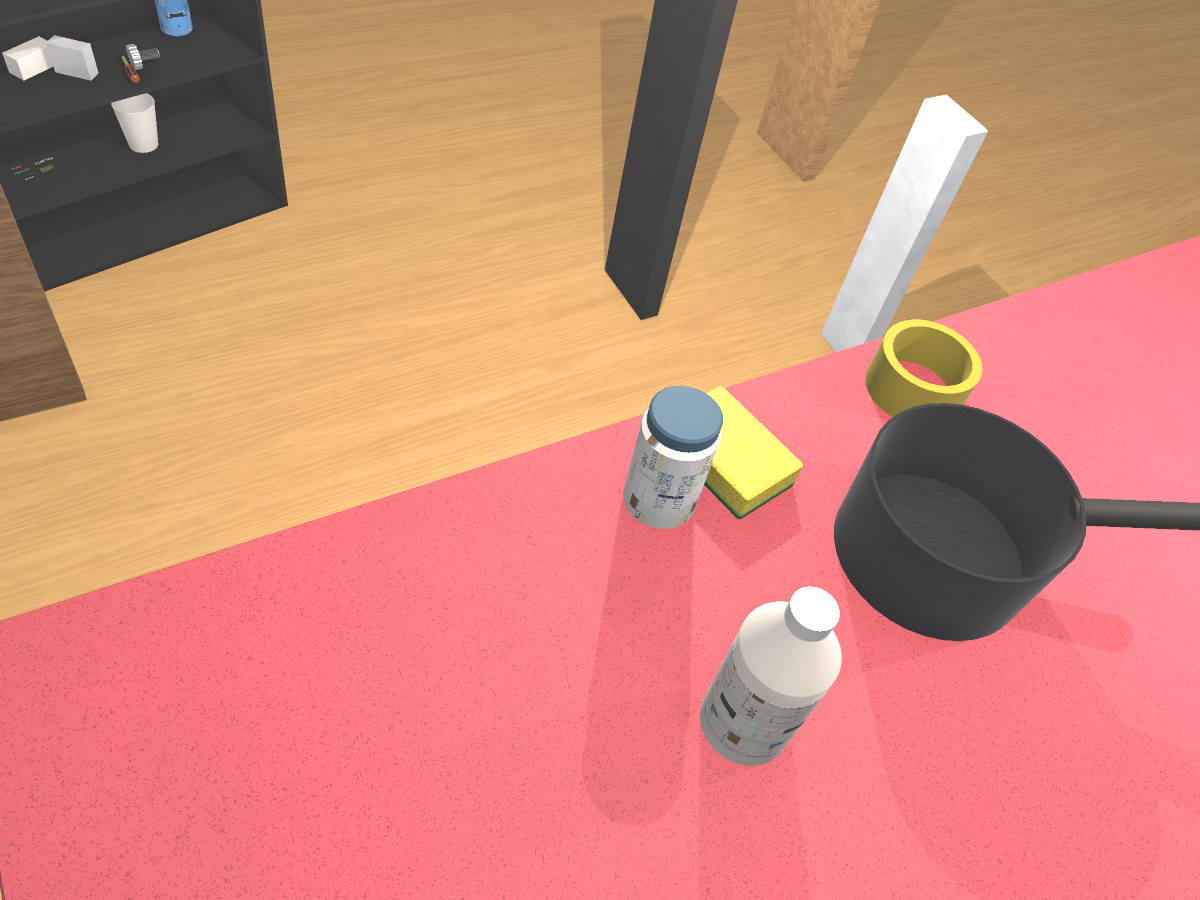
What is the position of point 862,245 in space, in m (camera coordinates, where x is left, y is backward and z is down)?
(-0.575, -2.151, -0.448)

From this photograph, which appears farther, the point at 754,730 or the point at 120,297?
the point at 120,297

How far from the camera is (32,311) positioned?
1748 millimetres

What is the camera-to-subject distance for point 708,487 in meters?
0.84

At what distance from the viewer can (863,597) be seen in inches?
31.14

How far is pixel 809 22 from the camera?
8.367 ft

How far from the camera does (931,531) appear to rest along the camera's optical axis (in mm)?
839

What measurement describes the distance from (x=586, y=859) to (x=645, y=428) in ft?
0.99

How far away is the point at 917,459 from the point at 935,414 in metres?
0.06

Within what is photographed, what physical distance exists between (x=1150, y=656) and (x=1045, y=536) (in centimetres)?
12.7

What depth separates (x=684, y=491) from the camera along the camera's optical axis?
76.1cm

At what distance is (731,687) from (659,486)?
0.18 meters

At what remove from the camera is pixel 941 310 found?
2.50 m

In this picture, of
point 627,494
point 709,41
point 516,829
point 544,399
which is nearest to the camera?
point 516,829

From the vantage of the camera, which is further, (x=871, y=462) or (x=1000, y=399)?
(x=1000, y=399)

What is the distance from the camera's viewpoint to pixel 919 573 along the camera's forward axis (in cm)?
72.8

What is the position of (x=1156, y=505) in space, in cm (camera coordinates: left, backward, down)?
(-42.9, -75.6, 4.3)

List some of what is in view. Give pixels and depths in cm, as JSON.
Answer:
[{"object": "pot", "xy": [969, 521], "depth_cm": 85.1}]
